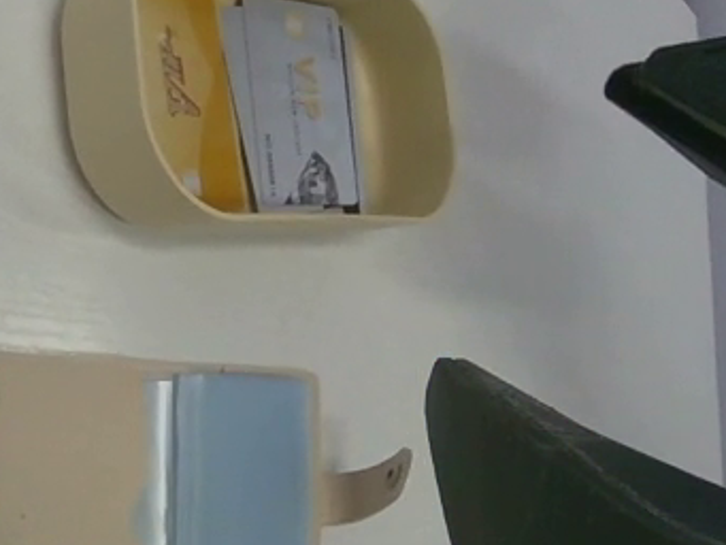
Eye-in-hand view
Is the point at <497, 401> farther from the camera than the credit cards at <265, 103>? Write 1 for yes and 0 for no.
0
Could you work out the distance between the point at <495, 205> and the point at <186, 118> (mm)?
257 mm
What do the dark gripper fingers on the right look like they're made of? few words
Black rubber or plastic
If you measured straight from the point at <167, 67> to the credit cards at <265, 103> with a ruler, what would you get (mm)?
52 mm
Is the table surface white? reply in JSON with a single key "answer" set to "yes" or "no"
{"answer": "yes"}
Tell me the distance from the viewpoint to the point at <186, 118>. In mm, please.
326 mm
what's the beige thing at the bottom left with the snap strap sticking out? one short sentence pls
It's an open card holder with clear bluish plastic sleeves inside.
